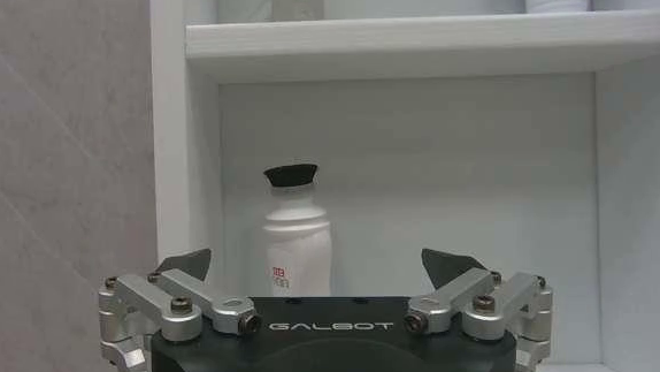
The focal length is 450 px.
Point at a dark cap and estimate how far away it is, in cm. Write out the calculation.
Location: (293, 175)
Edge pixels: (268, 178), (315, 173)
Size in pixels = √((315 − 268)² + (178 − 173)²) = 47 px
Real size ≈ 2.8 cm
Depth = focal length × real size / size in pixels = 450 × 2.8 / 47 = 26.8 cm
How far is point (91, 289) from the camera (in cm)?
33.7
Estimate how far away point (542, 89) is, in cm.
31.7
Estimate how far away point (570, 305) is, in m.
0.319
